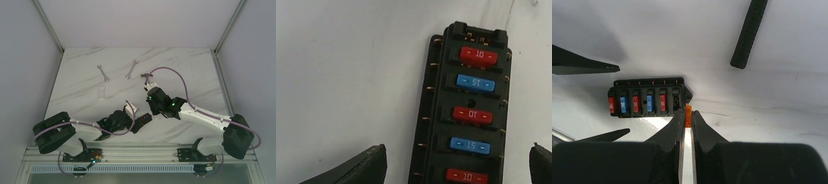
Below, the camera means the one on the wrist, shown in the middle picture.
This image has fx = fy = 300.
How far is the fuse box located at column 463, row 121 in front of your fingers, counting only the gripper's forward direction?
Approx. 1.0 centimeters.
